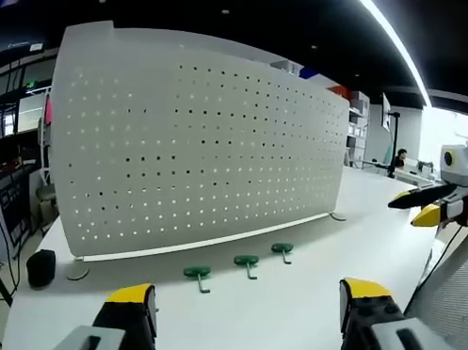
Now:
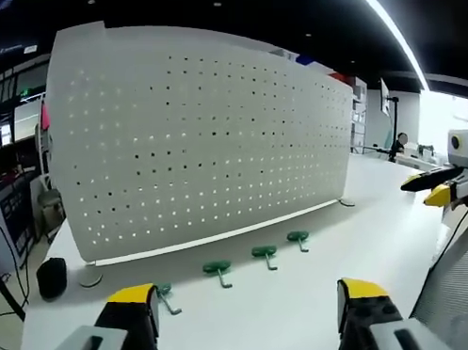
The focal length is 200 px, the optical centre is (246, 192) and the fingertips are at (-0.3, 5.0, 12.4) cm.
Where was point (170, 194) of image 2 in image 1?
[158, 198]
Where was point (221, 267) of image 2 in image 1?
[201, 273]
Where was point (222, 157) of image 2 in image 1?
[212, 166]
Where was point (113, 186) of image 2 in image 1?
[104, 187]
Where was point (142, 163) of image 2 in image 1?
[133, 166]
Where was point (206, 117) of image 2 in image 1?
[203, 125]
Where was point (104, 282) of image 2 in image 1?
[89, 277]
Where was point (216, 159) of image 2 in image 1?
[205, 167]
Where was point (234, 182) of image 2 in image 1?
[221, 190]
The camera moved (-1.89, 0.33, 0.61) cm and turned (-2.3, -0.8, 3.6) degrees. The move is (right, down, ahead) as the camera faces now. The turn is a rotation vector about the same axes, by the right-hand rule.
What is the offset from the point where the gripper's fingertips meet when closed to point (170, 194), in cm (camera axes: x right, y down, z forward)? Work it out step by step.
Match in image 1: (158, 198)
Lens distortion: small
Corrected for the turn = (158, 198) rotated by (2.3, 0.8, -3.6) degrees = (162, 195)
Parallax in x = 162 - 170 = -8 px, too small to triangulate
Estimated depth ≈ 31.2 cm
Right of the camera ≈ -12.4 cm
Down from the camera ≈ 0.2 cm
Offset = (right, down, depth) - fingertips = (-12.4, 0.2, 31.2) - (-0.3, 5.0, 12.4) = (-12.1, -4.8, 18.8) cm
Between the fingers? no
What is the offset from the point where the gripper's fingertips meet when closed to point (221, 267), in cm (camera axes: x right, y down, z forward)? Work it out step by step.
Match in image 1: (201, 273)
Lens distortion: too large to triangulate
Estimated depth ≈ 29.7 cm
Right of the camera ≈ -3.8 cm
Down from the camera ≈ 11.8 cm
Offset = (right, down, depth) - fingertips = (-3.8, 11.8, 29.7) - (-0.3, 5.0, 12.4) = (-3.5, 6.8, 17.3) cm
Between the fingers? no
